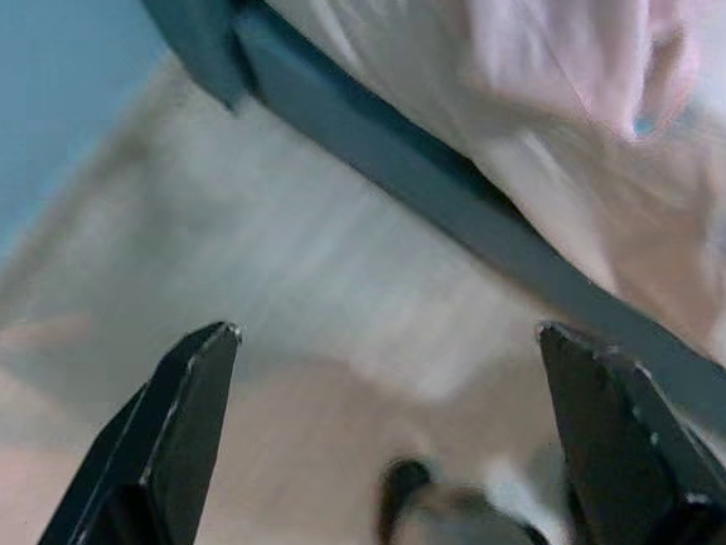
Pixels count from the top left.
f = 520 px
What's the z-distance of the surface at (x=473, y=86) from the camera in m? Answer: 0.265
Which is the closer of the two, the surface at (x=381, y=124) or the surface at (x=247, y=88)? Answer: surface at (x=381, y=124)
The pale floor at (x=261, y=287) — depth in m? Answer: 0.664
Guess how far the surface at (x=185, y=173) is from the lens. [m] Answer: 0.688
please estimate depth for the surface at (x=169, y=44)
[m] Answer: 0.607
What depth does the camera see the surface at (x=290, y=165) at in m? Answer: 0.694
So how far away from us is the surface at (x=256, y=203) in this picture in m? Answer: 0.683
